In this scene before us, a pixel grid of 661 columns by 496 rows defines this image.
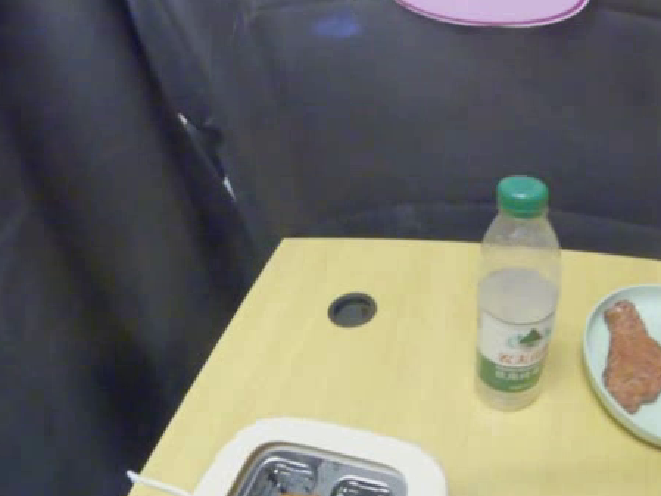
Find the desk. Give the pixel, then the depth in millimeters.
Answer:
(545, 486), 333 millimeters

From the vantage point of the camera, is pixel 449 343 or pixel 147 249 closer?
pixel 449 343

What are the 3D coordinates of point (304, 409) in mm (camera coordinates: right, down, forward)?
(-26, 190, 471)

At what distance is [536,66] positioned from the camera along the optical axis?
56.1 centimetres

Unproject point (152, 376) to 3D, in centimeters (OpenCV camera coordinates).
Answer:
(-27.1, 21.3, 67.2)

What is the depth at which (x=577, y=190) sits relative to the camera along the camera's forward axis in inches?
25.29

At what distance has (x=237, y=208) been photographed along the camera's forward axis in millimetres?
803

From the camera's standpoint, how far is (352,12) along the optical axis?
0.59 metres

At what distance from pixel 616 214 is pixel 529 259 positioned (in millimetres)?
442

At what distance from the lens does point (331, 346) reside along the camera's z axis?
1.782ft

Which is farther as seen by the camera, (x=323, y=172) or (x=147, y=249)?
(x=323, y=172)

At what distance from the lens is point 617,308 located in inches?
18.22

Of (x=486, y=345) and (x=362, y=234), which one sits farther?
(x=362, y=234)

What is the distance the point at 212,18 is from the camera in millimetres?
619

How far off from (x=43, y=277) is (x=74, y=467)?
1.011 ft

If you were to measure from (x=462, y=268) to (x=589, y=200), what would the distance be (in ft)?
0.81

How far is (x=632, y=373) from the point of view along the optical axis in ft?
1.27

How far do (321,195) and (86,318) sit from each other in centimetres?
41.7
